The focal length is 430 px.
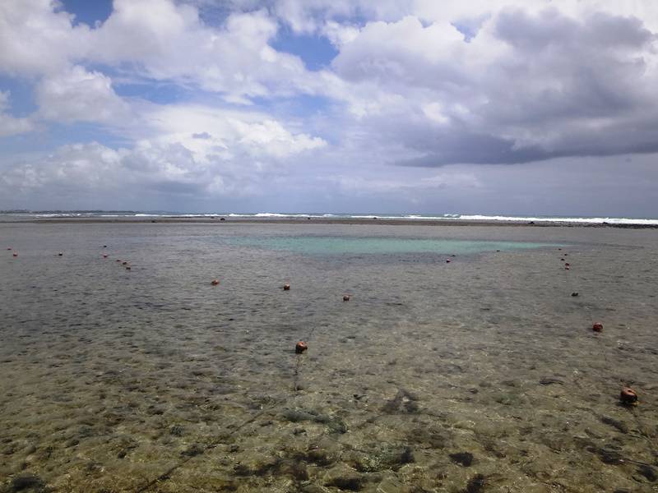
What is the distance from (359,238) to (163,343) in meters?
41.6

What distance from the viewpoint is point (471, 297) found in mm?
17000

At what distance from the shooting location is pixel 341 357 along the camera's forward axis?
32.7ft

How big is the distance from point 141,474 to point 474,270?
2229 cm

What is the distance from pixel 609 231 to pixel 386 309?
75339 mm

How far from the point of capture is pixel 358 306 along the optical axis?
608 inches

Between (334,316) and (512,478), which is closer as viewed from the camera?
(512,478)

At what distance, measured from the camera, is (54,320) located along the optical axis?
1283 centimetres

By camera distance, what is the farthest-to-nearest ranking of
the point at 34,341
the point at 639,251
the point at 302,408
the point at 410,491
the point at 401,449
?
the point at 639,251, the point at 34,341, the point at 302,408, the point at 401,449, the point at 410,491

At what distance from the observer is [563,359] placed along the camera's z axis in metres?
9.89

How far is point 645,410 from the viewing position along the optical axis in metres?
7.30

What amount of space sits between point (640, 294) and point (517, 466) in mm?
15966

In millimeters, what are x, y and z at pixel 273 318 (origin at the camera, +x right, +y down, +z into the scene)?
(-1750, 2269, 13594)

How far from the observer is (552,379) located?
8703mm

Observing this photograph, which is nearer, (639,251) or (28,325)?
(28,325)

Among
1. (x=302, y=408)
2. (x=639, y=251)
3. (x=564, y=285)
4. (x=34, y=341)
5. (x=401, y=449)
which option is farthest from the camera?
(x=639, y=251)

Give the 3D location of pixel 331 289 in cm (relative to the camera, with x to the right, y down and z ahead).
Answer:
(12, 186, 1861)

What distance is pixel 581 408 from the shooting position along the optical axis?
738 centimetres

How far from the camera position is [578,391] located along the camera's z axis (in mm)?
8102

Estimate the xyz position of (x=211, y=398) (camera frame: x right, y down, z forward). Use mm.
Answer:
(-2083, 2712, 7664)

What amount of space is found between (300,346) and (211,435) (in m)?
4.00

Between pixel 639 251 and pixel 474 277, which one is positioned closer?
pixel 474 277

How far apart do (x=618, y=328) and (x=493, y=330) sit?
3.73m
